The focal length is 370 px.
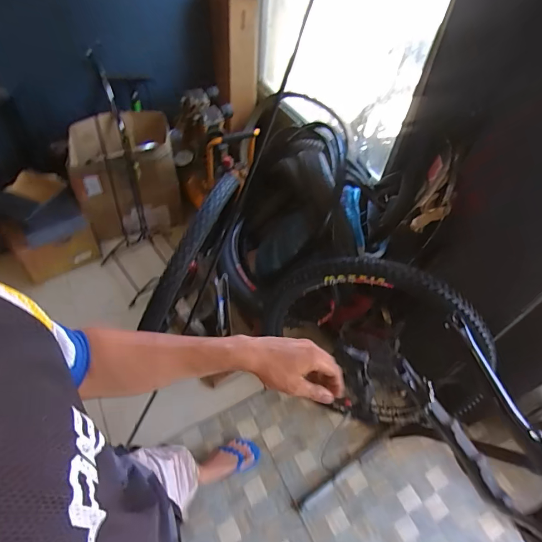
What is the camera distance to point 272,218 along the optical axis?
5.480ft

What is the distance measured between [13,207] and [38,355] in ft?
5.314

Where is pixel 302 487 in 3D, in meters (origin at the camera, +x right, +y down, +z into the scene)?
(0.110, 0.757, 1.309)

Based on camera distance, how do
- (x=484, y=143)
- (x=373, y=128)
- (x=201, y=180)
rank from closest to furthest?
(x=484, y=143), (x=201, y=180), (x=373, y=128)

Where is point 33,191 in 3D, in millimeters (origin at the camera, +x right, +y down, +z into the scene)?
(-1011, -338, 1597)

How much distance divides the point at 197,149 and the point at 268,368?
142.1 cm

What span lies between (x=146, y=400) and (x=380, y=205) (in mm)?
969

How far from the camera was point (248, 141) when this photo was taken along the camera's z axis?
1.595 meters

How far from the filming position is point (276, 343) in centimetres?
51.4

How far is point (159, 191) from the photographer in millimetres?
1773

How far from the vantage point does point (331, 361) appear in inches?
20.79

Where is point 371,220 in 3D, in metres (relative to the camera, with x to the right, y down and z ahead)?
(0.326, -0.163, 1.211)

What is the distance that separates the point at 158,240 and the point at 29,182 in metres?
0.599

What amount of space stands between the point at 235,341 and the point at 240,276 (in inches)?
37.11

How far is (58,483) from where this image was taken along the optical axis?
0.760 ft

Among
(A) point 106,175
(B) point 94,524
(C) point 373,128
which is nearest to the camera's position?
(B) point 94,524

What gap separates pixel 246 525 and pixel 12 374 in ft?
4.228

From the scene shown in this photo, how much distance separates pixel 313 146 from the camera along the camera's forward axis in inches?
56.78

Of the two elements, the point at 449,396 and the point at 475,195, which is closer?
the point at 475,195

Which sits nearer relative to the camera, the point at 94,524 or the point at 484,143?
the point at 94,524

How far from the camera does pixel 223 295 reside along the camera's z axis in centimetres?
131.1

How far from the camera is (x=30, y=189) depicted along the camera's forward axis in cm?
159.1
